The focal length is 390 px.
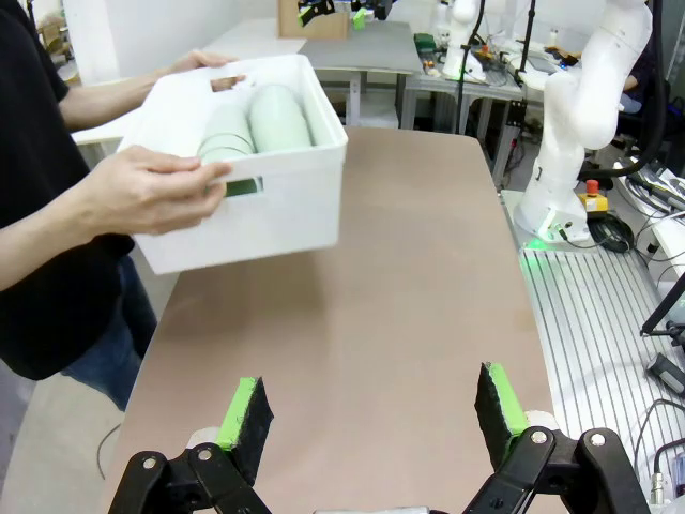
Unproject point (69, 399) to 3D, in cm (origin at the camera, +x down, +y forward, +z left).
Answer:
(55.3, 136.2, 127.4)

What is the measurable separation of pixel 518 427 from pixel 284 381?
450mm

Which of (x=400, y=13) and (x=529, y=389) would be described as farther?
(x=400, y=13)

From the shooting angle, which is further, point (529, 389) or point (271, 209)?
point (529, 389)

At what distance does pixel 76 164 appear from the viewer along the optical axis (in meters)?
0.501

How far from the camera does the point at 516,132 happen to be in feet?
6.366

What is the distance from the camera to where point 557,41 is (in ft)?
7.812

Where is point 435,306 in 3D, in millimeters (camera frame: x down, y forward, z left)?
(47, 605, -134)

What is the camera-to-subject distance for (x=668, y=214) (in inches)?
34.05

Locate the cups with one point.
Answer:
[258, 122]

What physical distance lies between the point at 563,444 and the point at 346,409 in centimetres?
42.4

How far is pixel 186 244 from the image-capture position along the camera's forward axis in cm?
40.3

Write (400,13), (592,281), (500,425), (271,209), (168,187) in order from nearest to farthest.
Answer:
(500,425) < (168,187) < (271,209) < (592,281) < (400,13)

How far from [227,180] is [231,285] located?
1.006ft

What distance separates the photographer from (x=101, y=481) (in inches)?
44.96

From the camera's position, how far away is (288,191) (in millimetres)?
393

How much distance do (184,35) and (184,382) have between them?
2.311 meters

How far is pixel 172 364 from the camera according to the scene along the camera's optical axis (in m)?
0.523

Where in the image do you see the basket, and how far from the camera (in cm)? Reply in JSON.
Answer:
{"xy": [241, 205], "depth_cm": 38.7}
